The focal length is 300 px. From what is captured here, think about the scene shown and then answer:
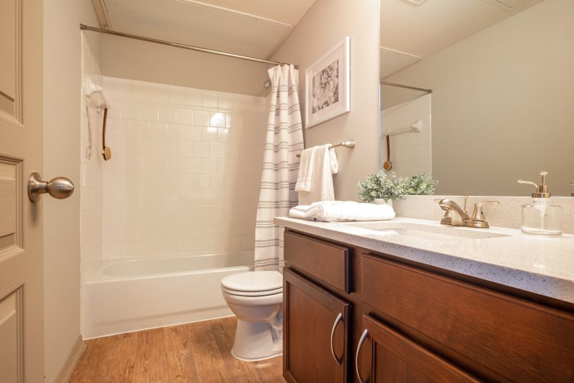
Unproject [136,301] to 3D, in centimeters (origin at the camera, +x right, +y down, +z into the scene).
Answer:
(-102, 74, 204)

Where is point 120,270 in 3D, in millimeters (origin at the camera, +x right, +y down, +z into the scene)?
(-1345, 639, 2443)

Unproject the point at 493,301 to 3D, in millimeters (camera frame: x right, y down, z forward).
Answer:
(322, 171, 471)

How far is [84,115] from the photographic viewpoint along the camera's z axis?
1877 millimetres

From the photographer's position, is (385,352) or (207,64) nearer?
(385,352)

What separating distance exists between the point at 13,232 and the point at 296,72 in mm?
2085

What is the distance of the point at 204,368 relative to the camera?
1611mm

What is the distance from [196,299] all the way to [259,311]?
75 cm

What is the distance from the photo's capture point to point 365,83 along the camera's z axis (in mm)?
1641

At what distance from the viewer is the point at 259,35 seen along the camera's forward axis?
8.47 ft

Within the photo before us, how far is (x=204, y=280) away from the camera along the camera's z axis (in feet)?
7.24

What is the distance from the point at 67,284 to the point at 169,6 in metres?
1.97

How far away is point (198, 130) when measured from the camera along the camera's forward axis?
2844 mm

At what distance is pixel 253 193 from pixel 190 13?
5.34 ft

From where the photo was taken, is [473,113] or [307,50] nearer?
[473,113]

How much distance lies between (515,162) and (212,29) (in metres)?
2.39

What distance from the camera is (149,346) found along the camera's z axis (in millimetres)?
1840

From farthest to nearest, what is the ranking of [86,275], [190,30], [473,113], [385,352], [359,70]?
[190,30] → [86,275] → [359,70] → [473,113] → [385,352]

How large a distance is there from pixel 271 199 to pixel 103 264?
1.43m

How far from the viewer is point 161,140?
2721mm

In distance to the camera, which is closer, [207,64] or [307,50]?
[307,50]

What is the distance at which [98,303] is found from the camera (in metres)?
1.96

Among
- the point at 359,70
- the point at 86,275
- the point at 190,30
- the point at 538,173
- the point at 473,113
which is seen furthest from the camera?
the point at 190,30
